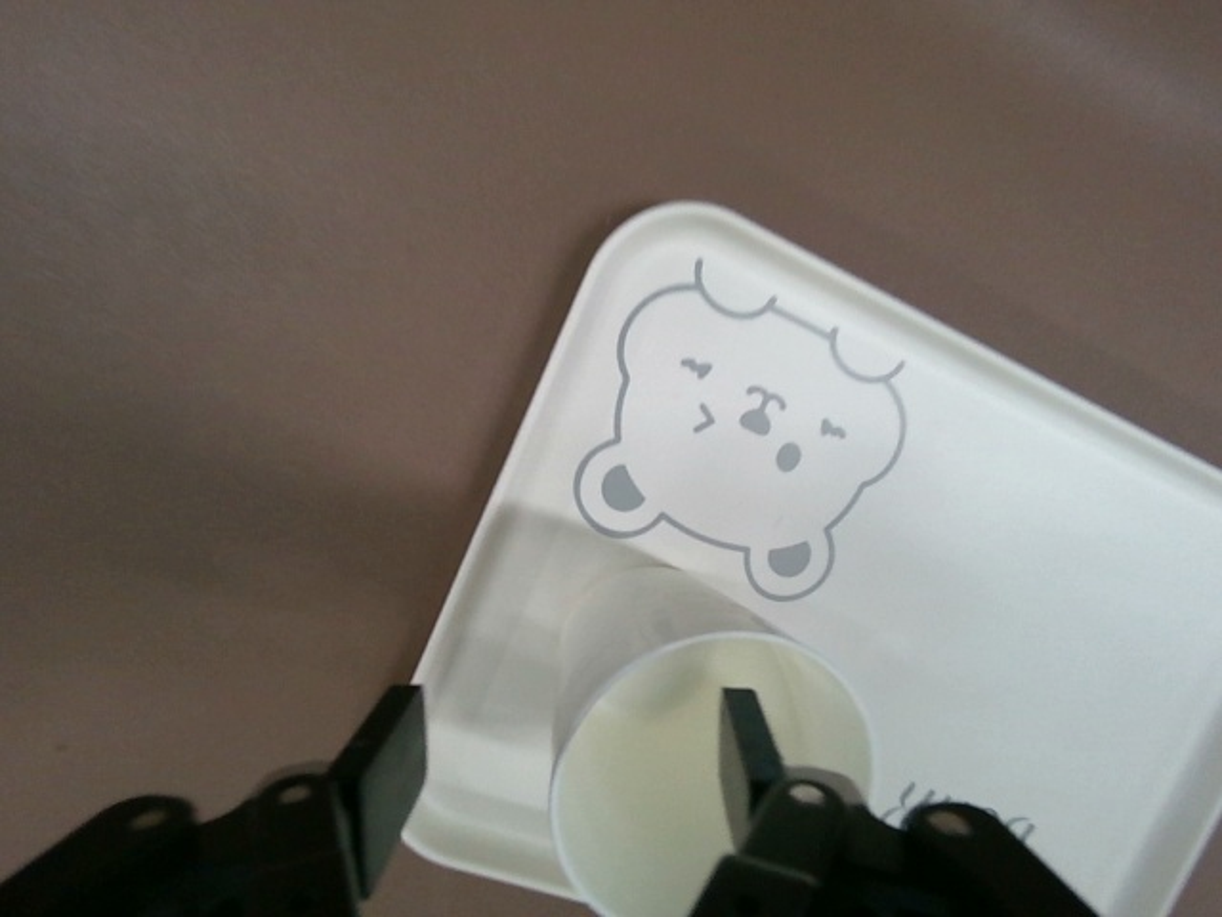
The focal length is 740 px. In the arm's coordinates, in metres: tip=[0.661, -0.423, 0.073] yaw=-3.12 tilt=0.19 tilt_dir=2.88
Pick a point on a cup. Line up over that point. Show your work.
Cup: pixel (655, 640)
Going straight down, the gripper lands at: (570, 746)
Gap right in the image ≈ 0.019 m
Gap up in the image ≈ 0.026 m
Image right, in the arm's axes = (cos(yaw), sin(yaw)) = (cos(-3.12), sin(-3.12)) = (-1.000, -0.022)
Image up, in the arm's axes = (-sin(yaw), cos(yaw)) = (0.022, -1.000)
Move = gap right × image right + gap up × image up = 0.019 × (-1.000, -0.022) + 0.026 × (0.022, -1.000) = (-0.018, -0.026) m
Target = tip + move = (0.661, -0.423) + (-0.018, -0.026) = (0.643, -0.449) m
Length of the move = √((-0.018)² + (-0.026)²) = 0.032 m
Already lined up (within 0.02 m)? 0.032 ≥ 0.02, so no
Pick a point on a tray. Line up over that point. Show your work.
Tray: pixel (749, 421)
Going straight down, the gripper lands at: (570, 746)
Gap right in the image ≈ 0.066 m
Gap up in the image ≈ 0.066 m
Image right, in the arm's axes = (cos(yaw), sin(yaw)) = (cos(-3.12), sin(-3.12)) = (-1.000, -0.022)
Image up, in the arm's axes = (-sin(yaw), cos(yaw)) = (0.022, -1.000)
Move = gap right × image right + gap up × image up = 0.066 × (-1.000, -0.022) + 0.066 × (0.022, -1.000) = (-0.065, -0.067) m
Target = tip + move = (0.661, -0.423) + (-0.065, -0.067) = (0.596, -0.490) m
Length of the move = √((-0.065)² + (-0.067)²) = 0.093 m
Already lined up (within 0.02 m)? 0.093 ≥ 0.02, so no
